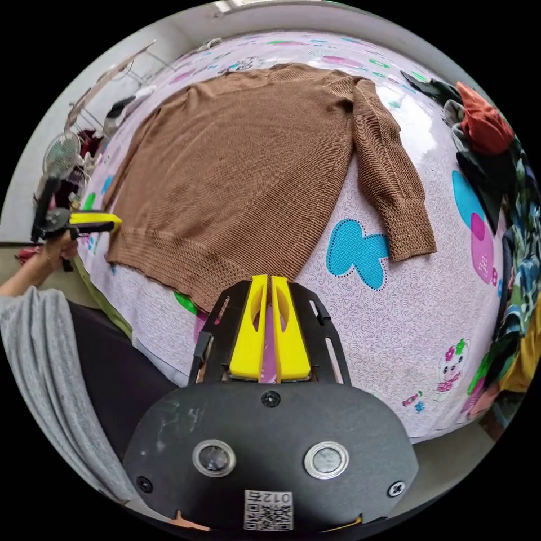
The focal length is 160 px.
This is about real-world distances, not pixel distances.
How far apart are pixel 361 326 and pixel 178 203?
322 millimetres

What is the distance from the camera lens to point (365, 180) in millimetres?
169

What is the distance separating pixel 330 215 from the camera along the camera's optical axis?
0.599 feet

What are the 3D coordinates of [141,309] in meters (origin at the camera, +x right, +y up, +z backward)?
(-0.246, -0.065, -0.234)

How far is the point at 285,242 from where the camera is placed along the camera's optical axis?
18.5cm

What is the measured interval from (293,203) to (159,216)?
224 millimetres

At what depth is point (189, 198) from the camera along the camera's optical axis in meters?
0.213

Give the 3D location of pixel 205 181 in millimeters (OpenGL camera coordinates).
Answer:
(-104, 148, -210)

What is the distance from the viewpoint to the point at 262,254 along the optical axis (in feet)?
0.616

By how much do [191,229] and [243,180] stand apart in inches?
4.01

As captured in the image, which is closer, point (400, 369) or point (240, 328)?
point (240, 328)

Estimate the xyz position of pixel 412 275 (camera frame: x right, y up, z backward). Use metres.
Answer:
(0.196, 0.000, -0.167)

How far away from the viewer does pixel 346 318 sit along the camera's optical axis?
17.8cm

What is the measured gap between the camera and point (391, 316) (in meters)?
0.168

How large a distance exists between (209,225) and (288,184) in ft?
0.388

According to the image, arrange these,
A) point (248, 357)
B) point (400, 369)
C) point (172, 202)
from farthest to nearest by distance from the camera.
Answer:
point (172, 202) → point (400, 369) → point (248, 357)

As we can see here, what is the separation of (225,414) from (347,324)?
0.178 m

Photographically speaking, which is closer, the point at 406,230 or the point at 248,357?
the point at 248,357

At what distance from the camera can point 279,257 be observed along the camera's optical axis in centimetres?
18.4

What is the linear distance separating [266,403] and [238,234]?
178 millimetres

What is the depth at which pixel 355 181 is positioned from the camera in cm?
18.4

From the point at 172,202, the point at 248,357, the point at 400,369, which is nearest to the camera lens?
the point at 248,357

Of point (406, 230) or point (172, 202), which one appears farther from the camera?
point (172, 202)
